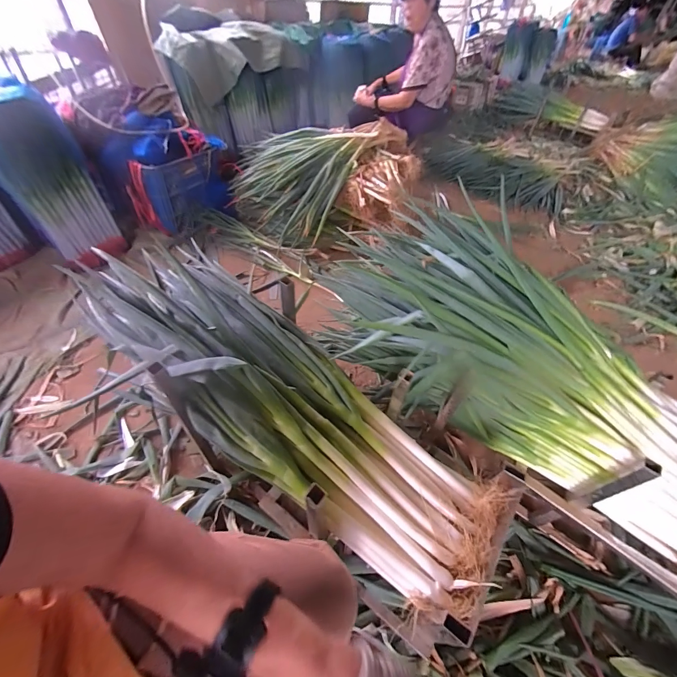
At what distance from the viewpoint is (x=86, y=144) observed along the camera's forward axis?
1172 millimetres

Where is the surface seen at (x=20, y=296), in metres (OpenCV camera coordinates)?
(-1.131, -0.150, 1.139)

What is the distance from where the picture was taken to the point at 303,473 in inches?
23.40

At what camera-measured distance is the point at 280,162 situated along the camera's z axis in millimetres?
1507

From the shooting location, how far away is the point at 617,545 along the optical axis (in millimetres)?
628

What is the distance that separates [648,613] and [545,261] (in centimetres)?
136.9

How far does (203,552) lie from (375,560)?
390mm

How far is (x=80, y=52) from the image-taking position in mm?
1196

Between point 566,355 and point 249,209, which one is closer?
point 566,355

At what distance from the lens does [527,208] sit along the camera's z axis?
1.820m

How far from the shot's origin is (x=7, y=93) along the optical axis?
0.892 metres

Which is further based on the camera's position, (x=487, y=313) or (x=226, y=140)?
(x=226, y=140)

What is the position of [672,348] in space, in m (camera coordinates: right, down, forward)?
(1.229, 0.036, 1.179)

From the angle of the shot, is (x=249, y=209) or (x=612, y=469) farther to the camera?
(x=249, y=209)

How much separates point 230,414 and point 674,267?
188.3 centimetres

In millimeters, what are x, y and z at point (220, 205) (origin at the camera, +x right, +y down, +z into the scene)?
(-579, -655, 1572)

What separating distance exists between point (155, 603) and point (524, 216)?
2155 mm

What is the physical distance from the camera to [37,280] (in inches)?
46.36

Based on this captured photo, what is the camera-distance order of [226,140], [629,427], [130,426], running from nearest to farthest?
[629,427] < [130,426] < [226,140]

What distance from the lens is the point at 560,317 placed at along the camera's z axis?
25.36 inches

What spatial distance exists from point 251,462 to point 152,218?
1.312 m

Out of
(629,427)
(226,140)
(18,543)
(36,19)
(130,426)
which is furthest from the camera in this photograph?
(226,140)

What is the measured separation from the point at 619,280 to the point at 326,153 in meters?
1.452
